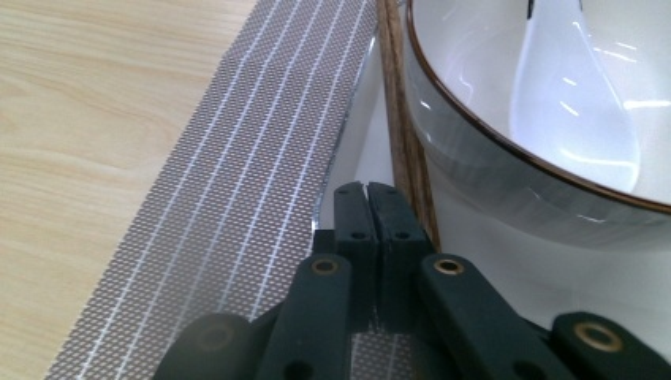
Query: In terms of distance from the camera, does the white dish near (507,278) exceed point (86,119)? True or false?
Result: false
Query: Which has the larger distance to the camera, the bowl near (491,167) or point (341,108)?
Result: point (341,108)
Query: From the camera's viewpoint, is point (67,29) closer in than point (395,320)? True or false?
Result: false
